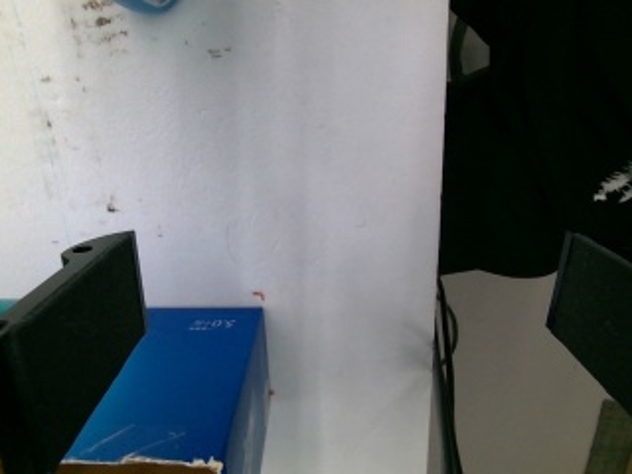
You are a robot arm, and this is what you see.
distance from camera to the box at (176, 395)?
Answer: 251 mm
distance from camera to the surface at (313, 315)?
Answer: 363 mm
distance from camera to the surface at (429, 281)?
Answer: 354 mm
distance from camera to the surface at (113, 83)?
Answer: 308 mm
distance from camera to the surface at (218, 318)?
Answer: 338 mm
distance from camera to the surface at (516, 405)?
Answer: 1101 mm
